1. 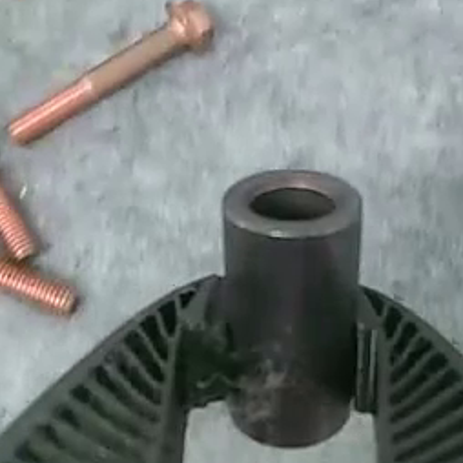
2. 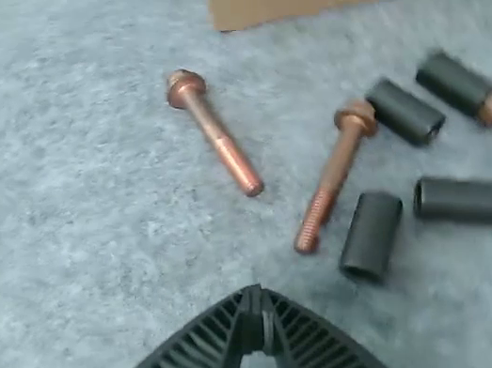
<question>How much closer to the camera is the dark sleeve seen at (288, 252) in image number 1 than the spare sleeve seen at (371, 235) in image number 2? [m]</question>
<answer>0.049 m</answer>
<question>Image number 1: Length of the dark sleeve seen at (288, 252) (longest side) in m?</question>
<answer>0.042 m</answer>
